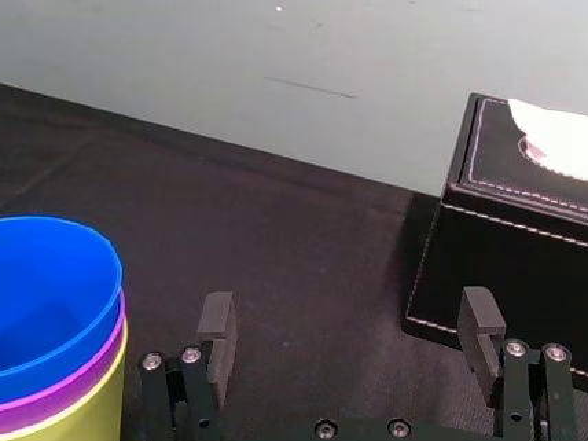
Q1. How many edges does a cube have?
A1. Twelve edges

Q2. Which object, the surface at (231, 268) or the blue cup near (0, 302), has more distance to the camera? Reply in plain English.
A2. I'd go with the surface at (231, 268).

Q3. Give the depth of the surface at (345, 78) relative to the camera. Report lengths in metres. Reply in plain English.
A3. It's roughly 0.647 m from the lens.

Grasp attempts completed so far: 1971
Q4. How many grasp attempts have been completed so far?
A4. 1971 grasp attempts

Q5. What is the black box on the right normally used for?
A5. Holding and dispensing tissues

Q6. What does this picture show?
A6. A robot gripper is over a dark cloth surface, with a stack of blue, purple and yellow cups on the left and a black tissue box with pale stitching on the right.

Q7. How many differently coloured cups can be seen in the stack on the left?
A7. Three

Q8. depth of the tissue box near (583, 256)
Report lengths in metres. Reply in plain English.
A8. It's about 0.231 m away.

